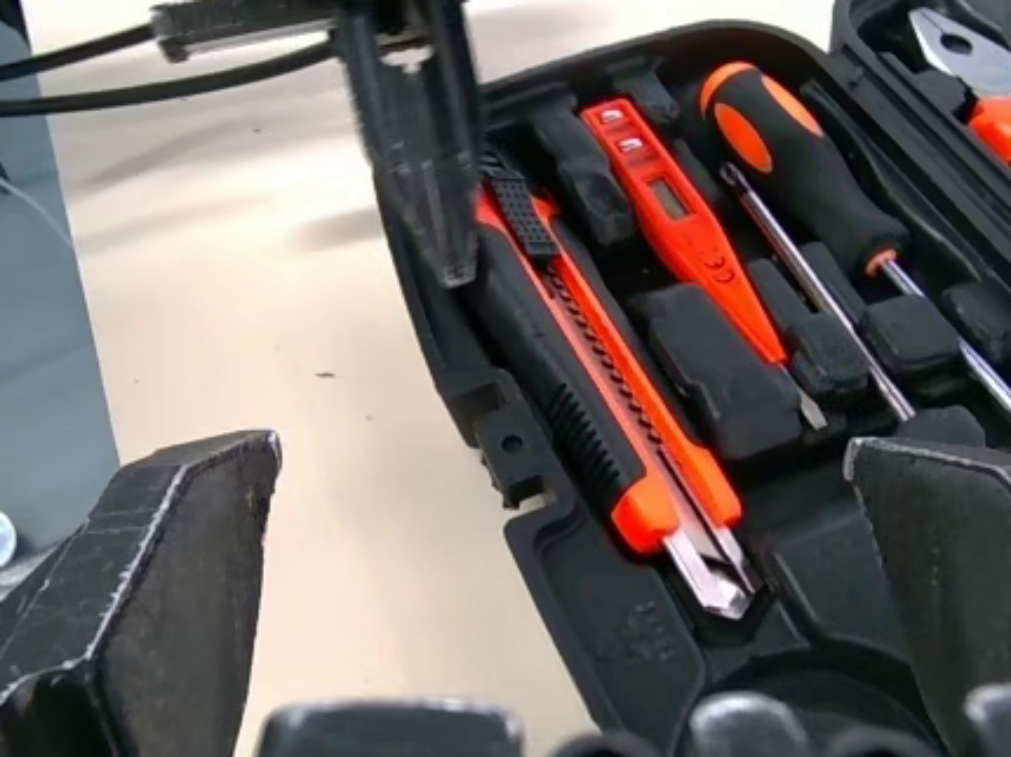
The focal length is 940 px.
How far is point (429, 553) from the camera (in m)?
0.224
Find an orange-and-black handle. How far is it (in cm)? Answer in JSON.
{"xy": [798, 137], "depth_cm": 25.9}
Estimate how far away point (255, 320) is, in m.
0.269
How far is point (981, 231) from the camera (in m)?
0.233
